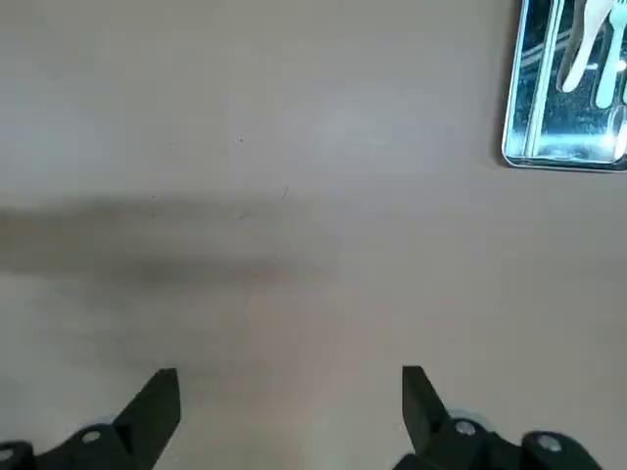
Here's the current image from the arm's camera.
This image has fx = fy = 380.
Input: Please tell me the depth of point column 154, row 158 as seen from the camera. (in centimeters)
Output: 54.9 cm or so.
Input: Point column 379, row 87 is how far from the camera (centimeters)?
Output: It's roughly 53.3 cm from the lens.
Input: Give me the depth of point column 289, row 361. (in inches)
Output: The depth is 24.1 in.
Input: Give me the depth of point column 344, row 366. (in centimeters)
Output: Roughly 61.5 cm.
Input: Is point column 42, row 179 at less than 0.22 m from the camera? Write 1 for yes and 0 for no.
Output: 0
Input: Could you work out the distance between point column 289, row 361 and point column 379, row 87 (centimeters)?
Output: Approximately 44.1 cm.
